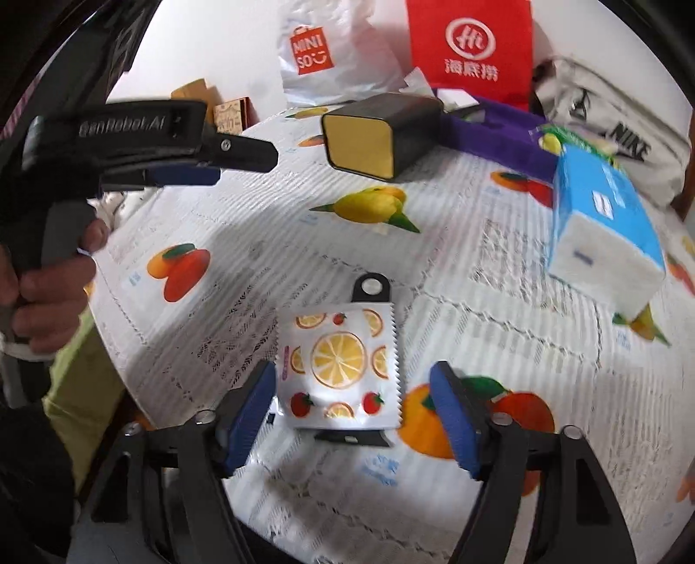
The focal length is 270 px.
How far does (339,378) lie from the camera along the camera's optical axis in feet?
0.394

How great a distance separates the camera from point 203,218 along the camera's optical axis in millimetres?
230

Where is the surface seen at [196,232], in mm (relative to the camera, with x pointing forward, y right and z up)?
(218, -149, 60)

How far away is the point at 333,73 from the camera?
1.175 ft

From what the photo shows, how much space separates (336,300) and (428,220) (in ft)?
0.320

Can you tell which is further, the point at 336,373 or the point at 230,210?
the point at 230,210

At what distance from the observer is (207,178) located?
169mm

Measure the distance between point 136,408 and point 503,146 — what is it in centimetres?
40.7

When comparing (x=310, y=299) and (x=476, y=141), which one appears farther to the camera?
(x=476, y=141)

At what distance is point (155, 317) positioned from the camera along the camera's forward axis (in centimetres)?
16.1

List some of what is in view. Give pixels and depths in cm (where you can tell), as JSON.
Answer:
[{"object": "blue tissue pack", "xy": [604, 230]}, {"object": "purple cloth", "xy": [491, 135], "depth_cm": 23.1}, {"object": "small fruit-print pouch", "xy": [341, 373], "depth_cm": 12.1}, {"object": "dark tin box", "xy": [382, 135], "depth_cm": 19.6}]

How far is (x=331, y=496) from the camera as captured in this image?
9.1 centimetres

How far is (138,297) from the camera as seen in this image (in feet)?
0.580

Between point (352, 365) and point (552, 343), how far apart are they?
0.115 metres

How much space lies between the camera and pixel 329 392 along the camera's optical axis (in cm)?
11.8

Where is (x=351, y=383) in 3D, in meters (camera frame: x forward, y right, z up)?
(0.118, -0.001, -0.041)

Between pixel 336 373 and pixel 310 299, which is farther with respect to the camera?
pixel 310 299

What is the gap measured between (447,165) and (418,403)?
239mm
